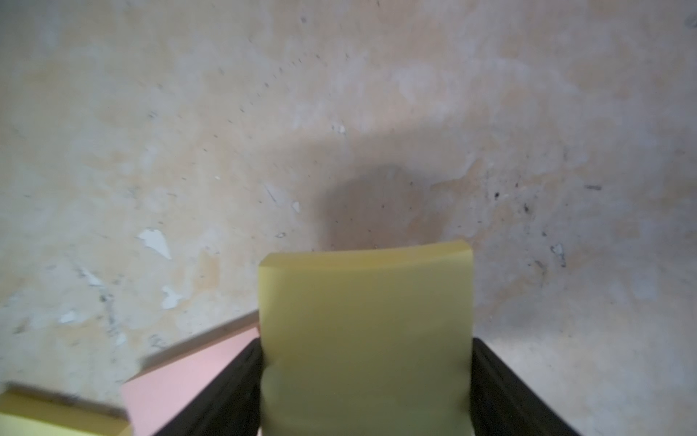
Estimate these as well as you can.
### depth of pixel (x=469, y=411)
The camera is separated from pixel (x=469, y=411) by 79 mm.

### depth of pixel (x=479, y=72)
The camera is separated from pixel (x=479, y=72) by 121 mm.

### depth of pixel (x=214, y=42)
The camera is separated from pixel (x=214, y=42) by 128 mm.

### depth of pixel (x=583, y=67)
The camera is separated from pixel (x=583, y=67) by 119 mm.

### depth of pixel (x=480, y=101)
The camera is separated from pixel (x=480, y=101) by 122 mm.

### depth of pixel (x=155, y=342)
The camera is separated from pixel (x=155, y=342) by 132 mm.

